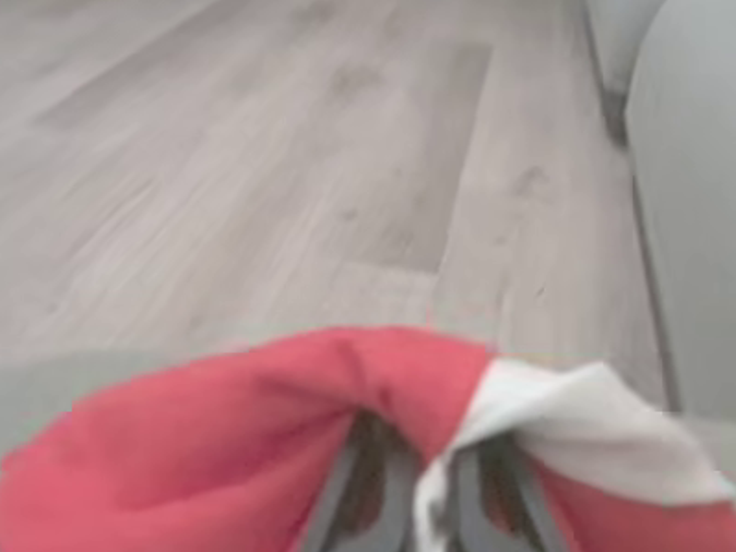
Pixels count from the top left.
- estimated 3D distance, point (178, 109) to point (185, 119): 0.06 m
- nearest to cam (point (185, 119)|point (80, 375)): Point (80, 375)
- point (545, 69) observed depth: 2.05 m
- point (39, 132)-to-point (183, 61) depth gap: 0.38 m
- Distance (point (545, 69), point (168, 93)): 0.84 m
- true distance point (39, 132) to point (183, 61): 0.46 m
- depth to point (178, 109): 1.65 m
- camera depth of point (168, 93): 1.72 m
